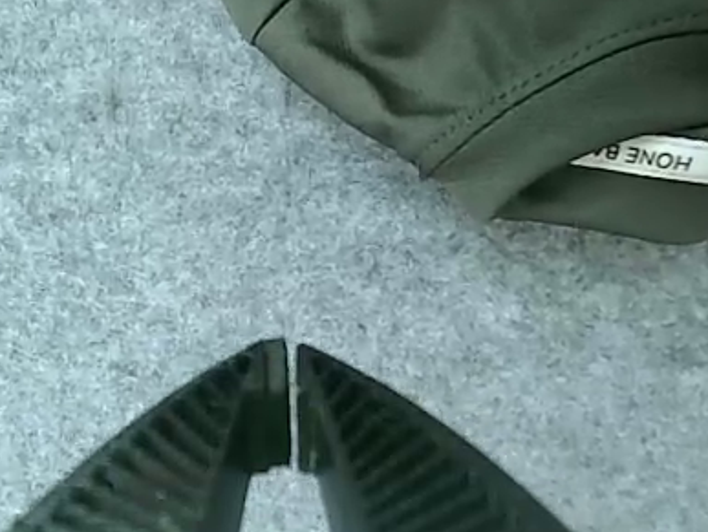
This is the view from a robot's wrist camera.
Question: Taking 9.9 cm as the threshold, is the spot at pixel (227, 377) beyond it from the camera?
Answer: yes

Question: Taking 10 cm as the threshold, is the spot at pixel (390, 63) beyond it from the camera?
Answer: yes

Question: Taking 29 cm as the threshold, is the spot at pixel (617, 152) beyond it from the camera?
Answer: no

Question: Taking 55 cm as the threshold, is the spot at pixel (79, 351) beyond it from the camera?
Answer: no

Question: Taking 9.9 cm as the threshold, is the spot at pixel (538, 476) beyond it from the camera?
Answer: yes

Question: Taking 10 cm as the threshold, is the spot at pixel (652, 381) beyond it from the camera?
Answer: yes

